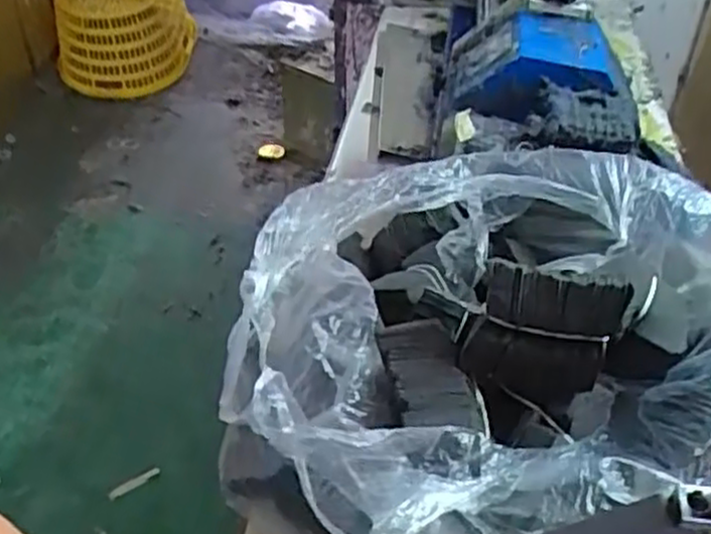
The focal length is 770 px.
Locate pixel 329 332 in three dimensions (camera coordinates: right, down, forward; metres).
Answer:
(-0.019, 0.051, 0.592)

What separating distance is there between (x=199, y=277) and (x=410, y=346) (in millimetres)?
1339

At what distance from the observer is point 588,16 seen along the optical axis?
0.87 metres

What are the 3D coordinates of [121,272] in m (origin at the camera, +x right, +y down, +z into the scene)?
(-0.540, 0.013, 1.825)

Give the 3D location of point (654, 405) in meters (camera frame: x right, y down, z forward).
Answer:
(0.212, 0.098, 0.533)

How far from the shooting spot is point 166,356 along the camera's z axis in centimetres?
167.1

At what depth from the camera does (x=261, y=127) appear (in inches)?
85.67

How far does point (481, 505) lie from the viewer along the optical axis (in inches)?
18.96

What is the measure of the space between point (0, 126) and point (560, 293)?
187.5 cm

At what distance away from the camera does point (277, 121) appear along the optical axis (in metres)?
2.18

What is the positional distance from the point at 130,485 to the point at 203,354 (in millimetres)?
305

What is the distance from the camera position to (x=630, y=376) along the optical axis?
24.13 inches

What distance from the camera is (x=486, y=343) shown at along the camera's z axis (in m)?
0.53

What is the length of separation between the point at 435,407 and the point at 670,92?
4.607 feet

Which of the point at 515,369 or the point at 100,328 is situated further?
the point at 100,328

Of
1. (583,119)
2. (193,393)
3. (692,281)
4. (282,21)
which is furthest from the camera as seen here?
(282,21)

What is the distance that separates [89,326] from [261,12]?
121.6 centimetres

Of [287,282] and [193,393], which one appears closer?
[287,282]

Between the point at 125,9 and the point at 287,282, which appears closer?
the point at 287,282

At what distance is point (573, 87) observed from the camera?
2.576 ft

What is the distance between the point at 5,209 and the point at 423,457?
5.558 feet

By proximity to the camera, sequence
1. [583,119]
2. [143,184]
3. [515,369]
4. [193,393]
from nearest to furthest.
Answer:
[515,369] → [583,119] → [193,393] → [143,184]

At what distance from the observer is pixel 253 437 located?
605 mm
